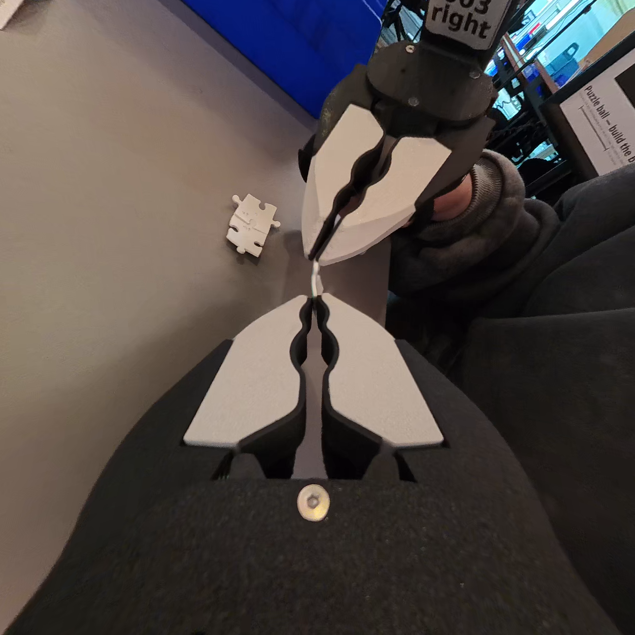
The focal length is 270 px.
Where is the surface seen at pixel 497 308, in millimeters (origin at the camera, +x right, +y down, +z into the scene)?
(227, -11, 336)

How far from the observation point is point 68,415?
11.4 centimetres

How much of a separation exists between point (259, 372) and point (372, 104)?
16.8cm

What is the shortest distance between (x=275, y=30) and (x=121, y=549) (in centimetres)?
37.4

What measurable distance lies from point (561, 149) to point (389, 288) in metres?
0.480

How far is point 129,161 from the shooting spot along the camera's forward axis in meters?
0.169

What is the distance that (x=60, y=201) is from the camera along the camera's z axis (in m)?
0.140

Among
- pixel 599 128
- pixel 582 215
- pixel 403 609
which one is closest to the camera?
pixel 403 609

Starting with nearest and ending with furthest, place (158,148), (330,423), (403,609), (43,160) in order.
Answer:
(403,609), (330,423), (43,160), (158,148)

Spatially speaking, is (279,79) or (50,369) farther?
(279,79)

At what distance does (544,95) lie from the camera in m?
1.873

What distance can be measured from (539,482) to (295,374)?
203mm

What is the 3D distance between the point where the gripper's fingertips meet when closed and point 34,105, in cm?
19.2

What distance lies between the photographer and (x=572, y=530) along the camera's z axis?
16.5 centimetres

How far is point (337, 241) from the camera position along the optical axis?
132 mm

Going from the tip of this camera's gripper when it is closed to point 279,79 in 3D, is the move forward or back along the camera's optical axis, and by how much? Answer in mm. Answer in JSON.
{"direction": "forward", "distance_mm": 144}

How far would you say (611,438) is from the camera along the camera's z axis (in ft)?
0.519

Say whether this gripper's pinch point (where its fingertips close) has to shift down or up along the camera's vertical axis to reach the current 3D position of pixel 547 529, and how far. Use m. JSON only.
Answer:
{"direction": "down", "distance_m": 0.049}

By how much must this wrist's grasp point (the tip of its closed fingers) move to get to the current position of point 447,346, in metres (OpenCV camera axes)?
(0.177, 0.049, 0.216)

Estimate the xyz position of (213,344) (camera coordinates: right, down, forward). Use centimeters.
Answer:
(-6.2, 1.6, 15.7)

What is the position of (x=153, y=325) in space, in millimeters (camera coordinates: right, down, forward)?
(-88, 5, 144)

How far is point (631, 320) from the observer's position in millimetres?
173

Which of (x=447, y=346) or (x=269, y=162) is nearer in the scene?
(x=269, y=162)

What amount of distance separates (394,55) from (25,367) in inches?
9.70

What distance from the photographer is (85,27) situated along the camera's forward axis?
185 mm

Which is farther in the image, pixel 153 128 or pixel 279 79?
pixel 279 79

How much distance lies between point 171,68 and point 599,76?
687 mm
